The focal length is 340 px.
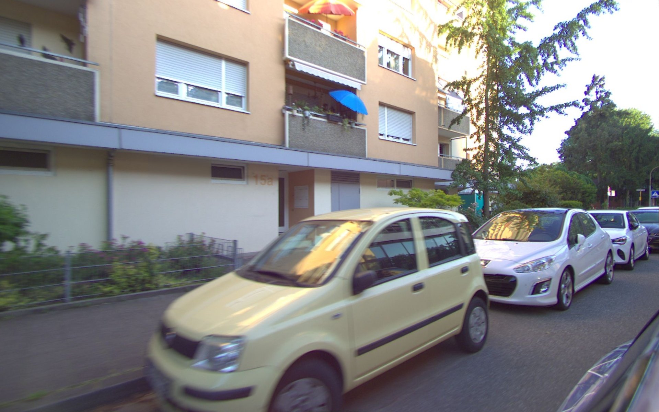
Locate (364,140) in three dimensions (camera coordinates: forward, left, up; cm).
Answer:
(1217, -140, 211)

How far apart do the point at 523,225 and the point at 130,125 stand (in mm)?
7874

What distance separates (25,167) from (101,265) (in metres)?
3.25

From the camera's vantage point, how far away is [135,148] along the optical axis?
721 centimetres

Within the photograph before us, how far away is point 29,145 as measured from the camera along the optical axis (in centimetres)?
675

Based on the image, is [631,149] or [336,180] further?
[631,149]

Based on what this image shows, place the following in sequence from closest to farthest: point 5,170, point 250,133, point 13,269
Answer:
point 13,269 < point 5,170 < point 250,133

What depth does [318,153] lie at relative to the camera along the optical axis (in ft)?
34.2

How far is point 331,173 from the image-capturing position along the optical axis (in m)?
11.8

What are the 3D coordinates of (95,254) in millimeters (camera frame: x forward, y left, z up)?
(5249, 3543, -783)

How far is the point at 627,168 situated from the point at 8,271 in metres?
58.8

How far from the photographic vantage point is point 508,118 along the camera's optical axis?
52.4 feet

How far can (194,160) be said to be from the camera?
884 centimetres

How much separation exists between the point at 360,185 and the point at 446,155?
8835 mm

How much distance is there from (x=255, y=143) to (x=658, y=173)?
55.6 m

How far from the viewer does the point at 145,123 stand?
796 centimetres

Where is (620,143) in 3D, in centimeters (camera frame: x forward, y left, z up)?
(4521, -3922, 749)

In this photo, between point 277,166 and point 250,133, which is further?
point 277,166

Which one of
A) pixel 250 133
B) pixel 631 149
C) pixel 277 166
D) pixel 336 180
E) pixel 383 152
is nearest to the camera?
pixel 250 133

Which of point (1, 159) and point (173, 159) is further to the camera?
point (173, 159)

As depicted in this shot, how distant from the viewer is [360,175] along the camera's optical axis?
1275 centimetres

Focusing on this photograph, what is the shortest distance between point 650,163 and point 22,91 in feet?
209

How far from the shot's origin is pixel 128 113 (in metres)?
7.74
